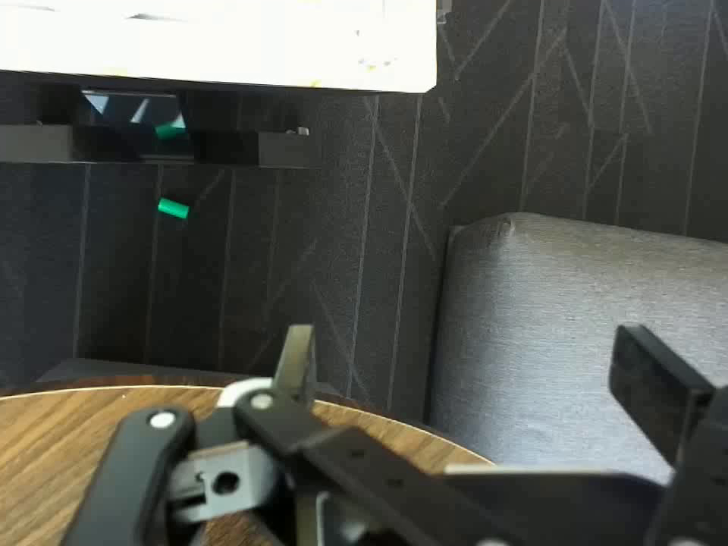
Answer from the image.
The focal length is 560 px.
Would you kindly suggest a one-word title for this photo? Workspace
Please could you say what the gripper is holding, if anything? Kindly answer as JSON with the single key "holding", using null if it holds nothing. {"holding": null}
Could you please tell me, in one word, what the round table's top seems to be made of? Wood
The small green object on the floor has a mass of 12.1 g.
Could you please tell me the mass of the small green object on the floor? The small green object has a mass of 12.1 g.
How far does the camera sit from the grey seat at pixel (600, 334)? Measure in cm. Around 108.0 cm.
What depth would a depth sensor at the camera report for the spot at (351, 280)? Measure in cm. Around 135.6 cm.
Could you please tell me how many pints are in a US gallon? Eight pints
